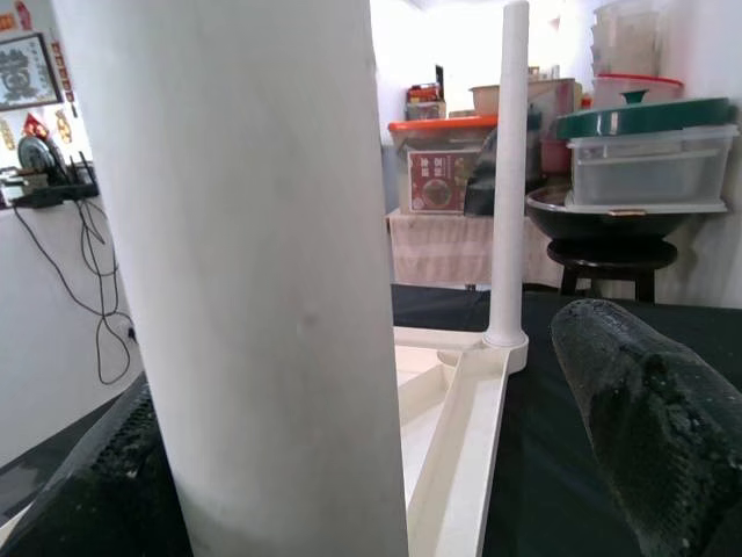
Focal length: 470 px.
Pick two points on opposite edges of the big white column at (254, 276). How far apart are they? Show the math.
Physical size ~ 3.4 cm
Opposite edges: (125, 285), (387, 267)
Size in the image = sqrt((387 - 125)**2 + (285 - 267)**2) = 263 px
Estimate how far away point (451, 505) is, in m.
0.349
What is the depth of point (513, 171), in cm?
44.2
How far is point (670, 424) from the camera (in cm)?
6.3
